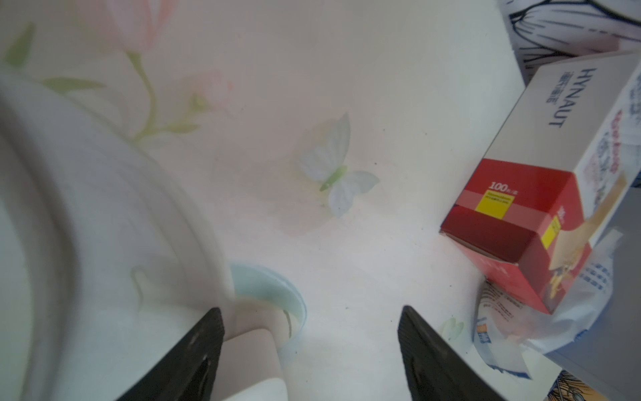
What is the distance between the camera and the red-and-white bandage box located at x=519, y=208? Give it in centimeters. 12.9cm
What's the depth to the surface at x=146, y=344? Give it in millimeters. 91mm
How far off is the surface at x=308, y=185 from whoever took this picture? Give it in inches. 4.1in
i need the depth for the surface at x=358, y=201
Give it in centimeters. 12.0cm
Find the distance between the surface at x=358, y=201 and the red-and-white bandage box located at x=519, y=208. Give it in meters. 0.095m
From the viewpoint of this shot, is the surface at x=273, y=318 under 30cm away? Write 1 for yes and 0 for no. 1
